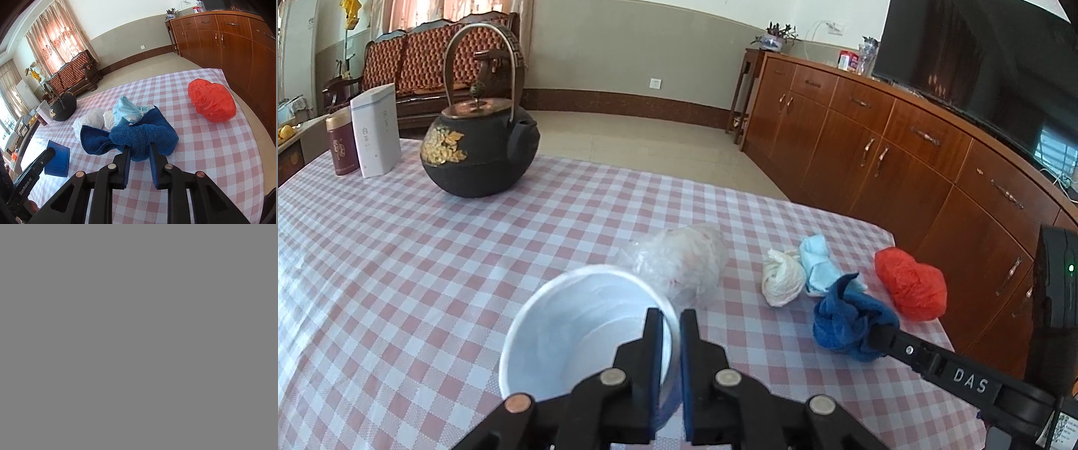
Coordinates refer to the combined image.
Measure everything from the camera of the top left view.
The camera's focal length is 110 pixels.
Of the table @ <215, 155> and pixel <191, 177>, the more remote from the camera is the table @ <215, 155>.
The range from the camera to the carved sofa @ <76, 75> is 207 cm.
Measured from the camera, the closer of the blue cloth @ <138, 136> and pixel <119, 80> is the blue cloth @ <138, 136>.
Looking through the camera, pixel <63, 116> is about 35 cm away.
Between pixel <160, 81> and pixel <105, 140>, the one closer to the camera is pixel <105, 140>.
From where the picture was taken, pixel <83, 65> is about 160 cm away.
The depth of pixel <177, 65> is 144 cm.
